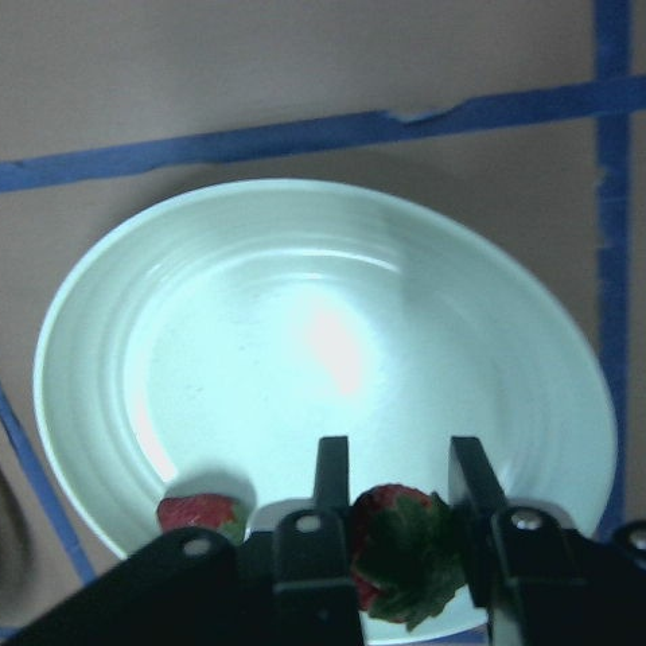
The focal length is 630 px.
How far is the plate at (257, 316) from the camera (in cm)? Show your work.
Real span ≈ 18.2 cm
Edges: (34, 375), (589, 348)
Span in the image = √((589 − 34)² + (375 − 348)²) = 556 px
Depth = focal length × real span ÷ span in the image = 630 × 18.2 ÷ 556 = 20.6 cm
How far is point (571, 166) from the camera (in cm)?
18.9
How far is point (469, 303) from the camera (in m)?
0.199
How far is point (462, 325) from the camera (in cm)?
20.5
